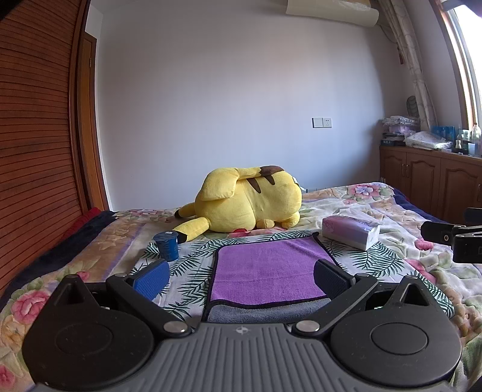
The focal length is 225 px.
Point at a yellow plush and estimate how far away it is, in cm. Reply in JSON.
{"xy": [250, 202], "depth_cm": 76.2}
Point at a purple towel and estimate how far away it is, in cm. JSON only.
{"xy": [265, 270], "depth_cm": 48.2}
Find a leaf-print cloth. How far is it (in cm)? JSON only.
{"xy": [187, 265], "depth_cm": 53.1}
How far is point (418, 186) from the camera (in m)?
1.26
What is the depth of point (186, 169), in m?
1.73
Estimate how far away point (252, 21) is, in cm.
138.5
